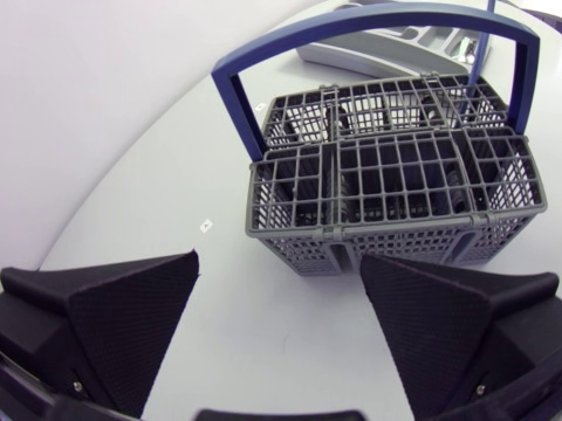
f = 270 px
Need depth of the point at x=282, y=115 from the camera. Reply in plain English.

Depth: 22.9 centimetres.

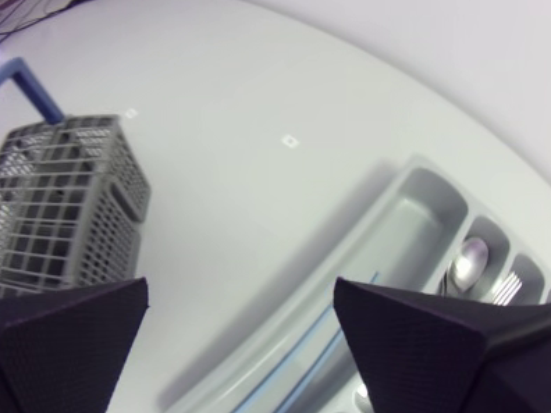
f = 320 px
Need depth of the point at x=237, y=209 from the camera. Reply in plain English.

Depth: 33.8 centimetres.

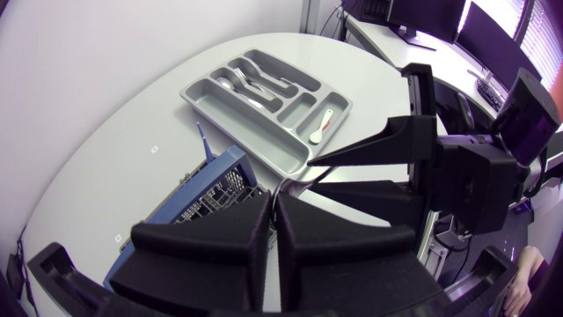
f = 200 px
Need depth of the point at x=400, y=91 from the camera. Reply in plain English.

Depth: 59.0 centimetres.

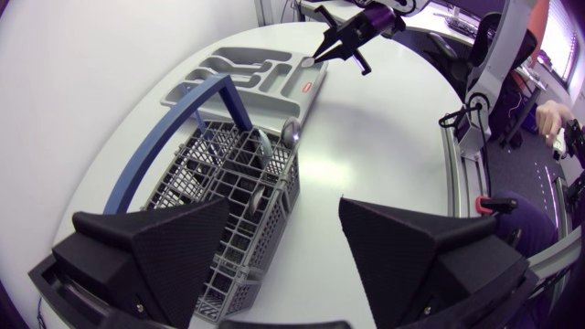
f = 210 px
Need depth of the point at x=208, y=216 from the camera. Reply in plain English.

Depth: 8.6 centimetres.

